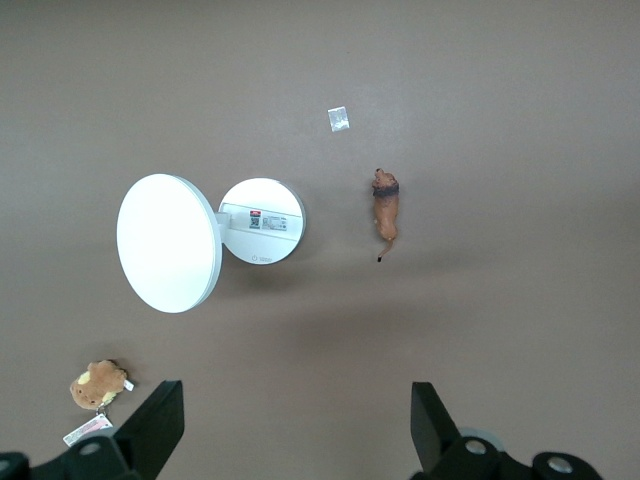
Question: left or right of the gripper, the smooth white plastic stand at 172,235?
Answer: left

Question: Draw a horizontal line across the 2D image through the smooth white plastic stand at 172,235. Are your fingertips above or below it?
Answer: below

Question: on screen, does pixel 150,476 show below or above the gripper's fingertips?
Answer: below

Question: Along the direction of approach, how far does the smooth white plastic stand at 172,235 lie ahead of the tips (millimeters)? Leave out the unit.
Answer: 158

